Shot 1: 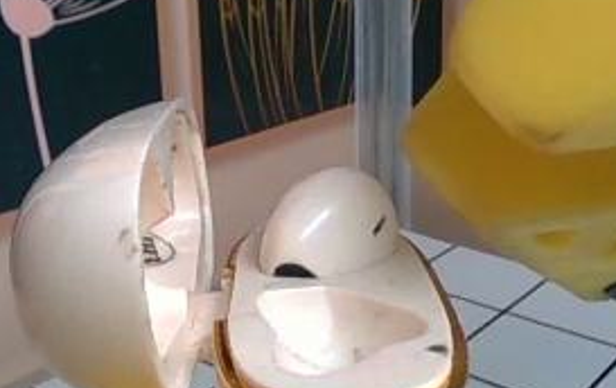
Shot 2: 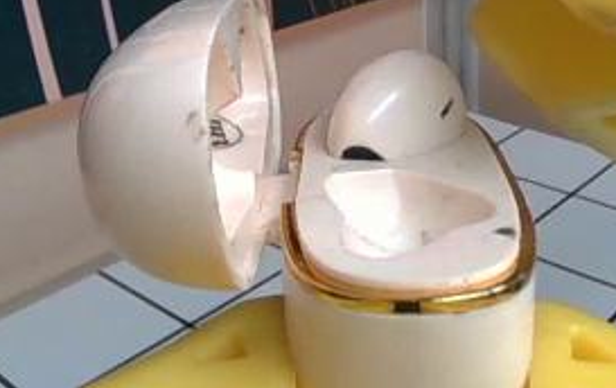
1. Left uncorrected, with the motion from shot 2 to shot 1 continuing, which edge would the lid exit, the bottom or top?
Bottom.
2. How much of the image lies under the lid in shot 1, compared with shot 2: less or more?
Less.
